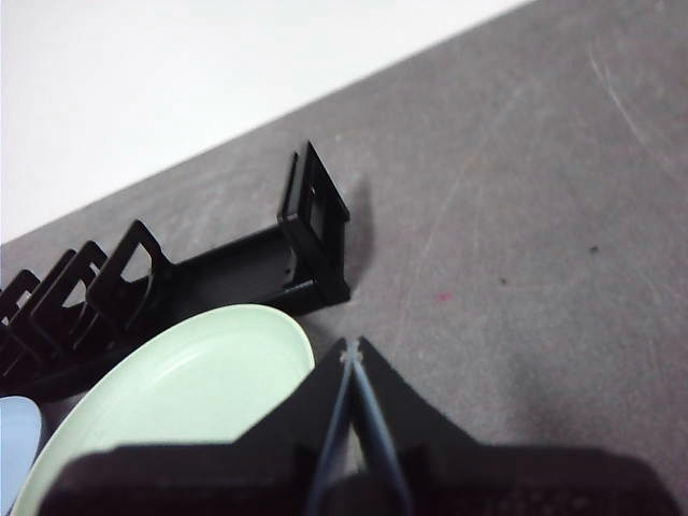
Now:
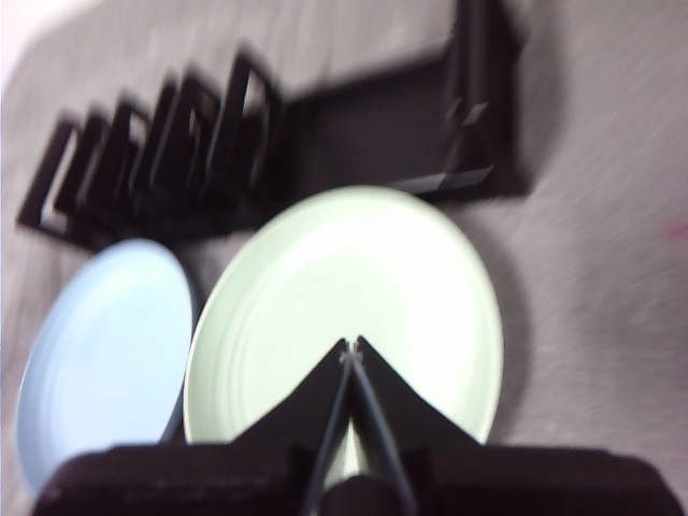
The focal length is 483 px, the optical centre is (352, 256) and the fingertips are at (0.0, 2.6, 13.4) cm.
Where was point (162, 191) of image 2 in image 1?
[40, 331]
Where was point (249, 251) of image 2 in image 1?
[124, 363]
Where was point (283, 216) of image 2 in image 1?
[157, 335]
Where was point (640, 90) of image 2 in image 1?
[416, 230]
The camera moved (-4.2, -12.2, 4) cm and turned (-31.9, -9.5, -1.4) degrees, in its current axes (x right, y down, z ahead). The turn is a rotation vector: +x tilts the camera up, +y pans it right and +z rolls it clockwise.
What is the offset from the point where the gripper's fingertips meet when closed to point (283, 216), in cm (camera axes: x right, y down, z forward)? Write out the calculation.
Match in image 1: (157, 335)
Lens distortion: small
With the camera's turn undone = (157, 335) rotated by (31.9, 9.5, 1.4) degrees = (238, 53)
Disparity in y = 53 − 216 = -163 px
Pixels from centre = 53 − 256 = -203 px
Depth = (focal length × move down − pixels from centre × move ahead) / disparity = (483 × (-12.2) − (-203) × 4) / (-163) = (-5892.6 − (-812)) / (-163) = -5080.6 / (-163) = 31.2 cm
Right of the camera = (x − centre x) × depth / focal length = (283 − 352) × 31.2 / 483 = -4.5 cm
Down from the camera = (y − centre y) × depth / focal length = (216 − 256) × 31.2 / 483 = -2.6 cm
Offset = (right, down, depth) − fingertips = (-4.5, -2.6, 31.2) − (0.0, 2.6, 13.4) = (-4.5, -5.2, 17.8) cm
Between the fingers? no
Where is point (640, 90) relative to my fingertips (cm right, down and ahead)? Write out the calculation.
Match in image 1: (416, 230)
Lens distortion: small
With the camera's turn undone = (416, 230) rotated by (31.9, 9.5, 1.4) degrees = (532, -88)
Disparity in y = -88 − 90 = -178 px
Pixels from centre = -88 − 256 = -344 px
Depth = (focal length × move down − pixels from centre × move ahead) / disparity = (483 × (-12.2) − (-344) × 4) / (-178) = (-5892.6 − (-1376)) / (-178) = -4516.6 / (-178) = 25.4 cm
Right of the camera = (x − centre x) × depth / focal length = (640 − 352) × 25.4 / 483 = 15.1 cm
Down from the camera = (y − centre y) × depth / focal length = (90 − 256) × 25.4 / 483 = -8.7 cm
Offset = (right, down, depth) − fingertips = (15.1, -8.7, 25.4) − (0.0, 2.6, 13.4) = (15.1, -11.3, 12.0) cm
Between the fingers? no
